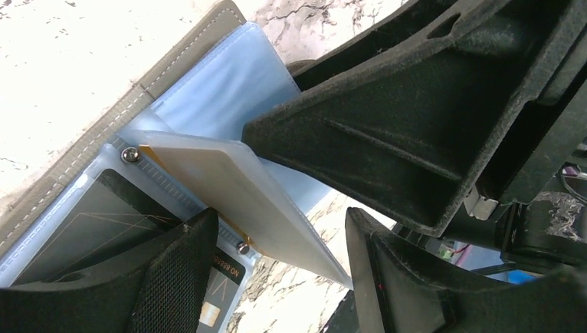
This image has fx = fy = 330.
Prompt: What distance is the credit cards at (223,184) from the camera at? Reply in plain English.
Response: 0.115 m.

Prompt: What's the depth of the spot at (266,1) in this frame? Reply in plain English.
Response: The camera is 0.166 m from the spot at (266,1).

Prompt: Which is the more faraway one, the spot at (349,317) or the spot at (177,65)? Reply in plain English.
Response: It's the spot at (349,317).

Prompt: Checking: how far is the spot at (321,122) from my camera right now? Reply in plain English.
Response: Roughly 0.119 m from the viewpoint.

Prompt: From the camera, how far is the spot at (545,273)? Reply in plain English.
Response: The camera is 0.263 m from the spot at (545,273).

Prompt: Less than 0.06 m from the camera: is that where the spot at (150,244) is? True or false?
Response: False

